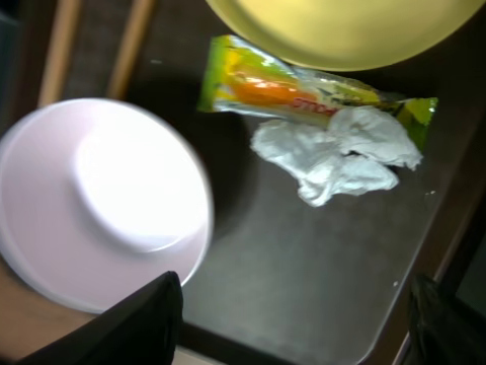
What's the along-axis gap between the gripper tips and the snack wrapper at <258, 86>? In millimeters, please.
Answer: 124
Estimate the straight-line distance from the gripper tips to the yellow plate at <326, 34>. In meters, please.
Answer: 0.154
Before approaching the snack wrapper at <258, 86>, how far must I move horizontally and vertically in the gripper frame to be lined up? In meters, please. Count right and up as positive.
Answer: -0.019, 0.042
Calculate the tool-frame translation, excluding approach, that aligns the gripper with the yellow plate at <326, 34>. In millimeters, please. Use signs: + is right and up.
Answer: 20, 69
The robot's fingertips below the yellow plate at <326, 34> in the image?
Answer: yes
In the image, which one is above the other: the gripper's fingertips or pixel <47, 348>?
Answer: the gripper's fingertips
